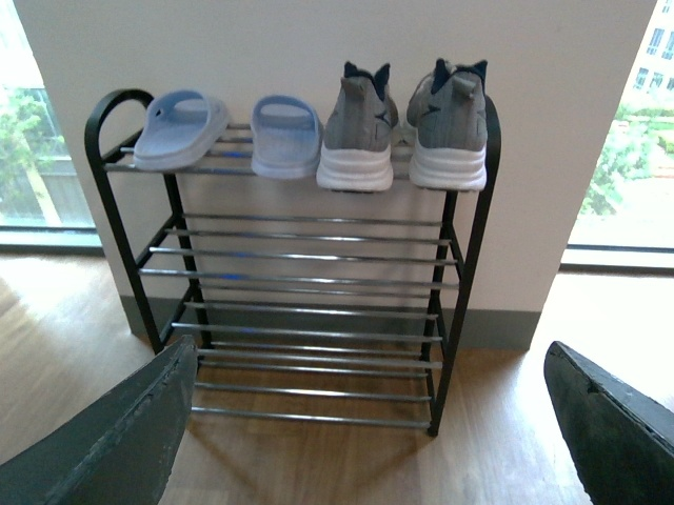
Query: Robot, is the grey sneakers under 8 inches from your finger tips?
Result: no
